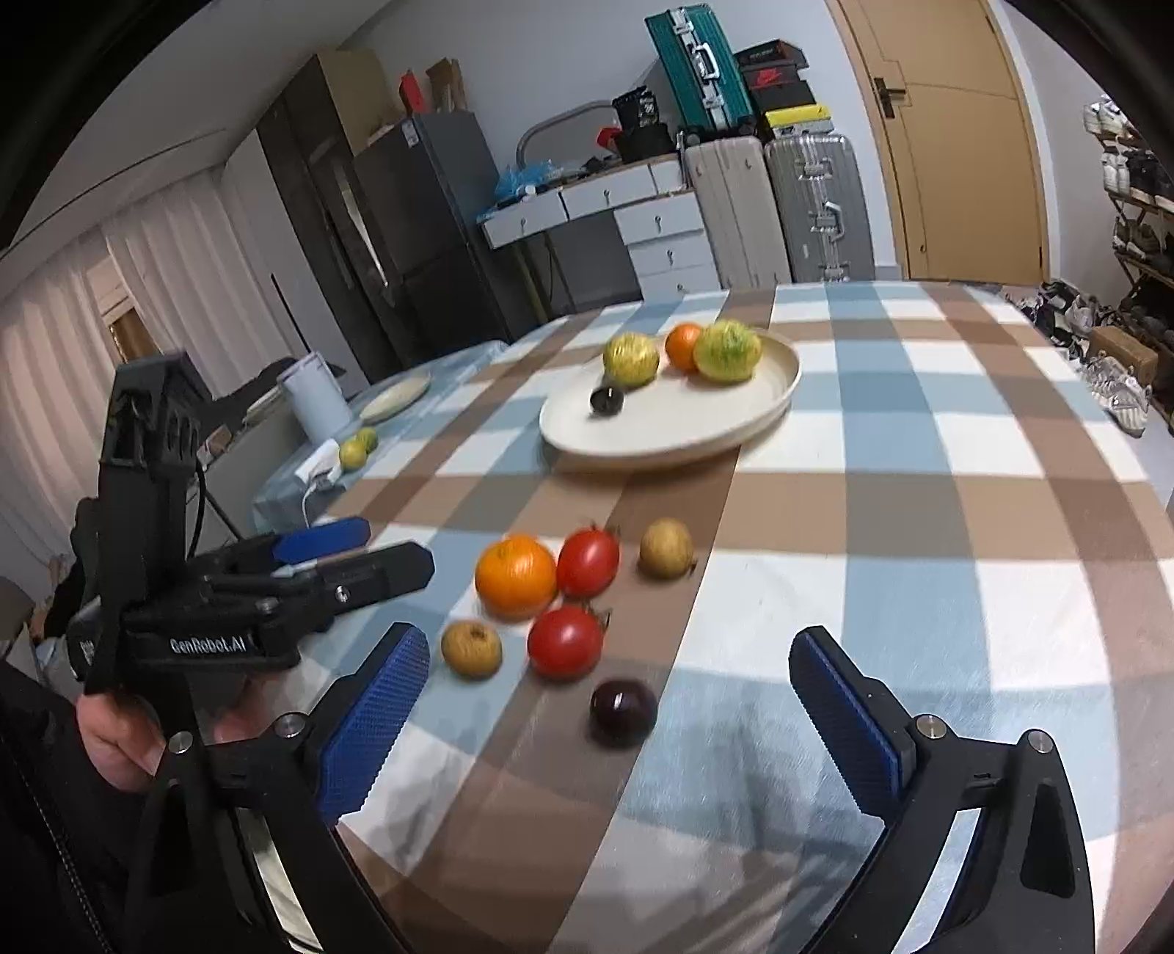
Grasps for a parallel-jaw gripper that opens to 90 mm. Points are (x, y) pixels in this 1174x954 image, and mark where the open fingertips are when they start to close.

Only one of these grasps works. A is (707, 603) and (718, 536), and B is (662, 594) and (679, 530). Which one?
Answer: B

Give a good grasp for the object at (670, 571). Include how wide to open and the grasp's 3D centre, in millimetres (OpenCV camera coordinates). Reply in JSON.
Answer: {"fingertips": [[638, 536], [715, 582]], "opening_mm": 53, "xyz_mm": [32, 24, 212]}

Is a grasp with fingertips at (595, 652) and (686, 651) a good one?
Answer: No

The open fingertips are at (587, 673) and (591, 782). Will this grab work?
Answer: No

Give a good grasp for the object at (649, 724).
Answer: [[580, 749], [680, 684]]

